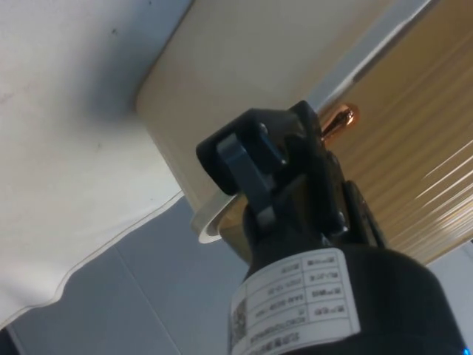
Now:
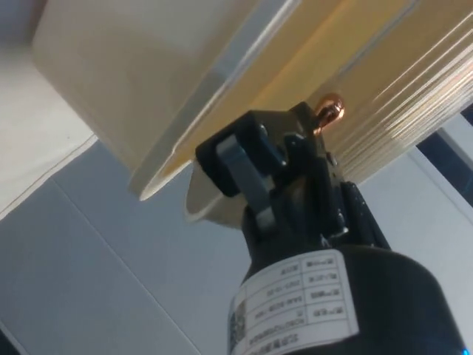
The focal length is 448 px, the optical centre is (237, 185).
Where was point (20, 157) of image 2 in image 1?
[111, 214]
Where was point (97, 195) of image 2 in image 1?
[145, 257]
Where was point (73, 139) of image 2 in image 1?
[155, 203]
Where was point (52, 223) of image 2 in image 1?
[99, 280]
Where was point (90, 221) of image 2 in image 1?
[135, 282]
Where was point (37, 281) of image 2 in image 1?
[75, 337]
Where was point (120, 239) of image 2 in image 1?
[160, 305]
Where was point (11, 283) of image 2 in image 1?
[50, 336]
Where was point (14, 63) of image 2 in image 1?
[134, 135]
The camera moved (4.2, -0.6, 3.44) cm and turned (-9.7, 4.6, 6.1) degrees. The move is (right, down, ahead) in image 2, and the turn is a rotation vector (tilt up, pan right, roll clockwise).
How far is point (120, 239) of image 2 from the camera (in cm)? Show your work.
Match in image 1: (160, 305)
Lens distortion: small
Corrected for the turn = (160, 305) rotated by (9.7, -4.6, -6.1) degrees = (135, 237)
Shift in x = 135 − 120 = 15 px
Pixels from centre = 135 − 237 = -102 px
Depth = (focal length × move right − pixels from centre × move ahead) ÷ shift = (448 × 4.2 − (-102) × 3.44) ÷ 15 = (1881.6 − (-350.88)) ÷ 15 = 2232.48 ÷ 15 = 148.8 cm
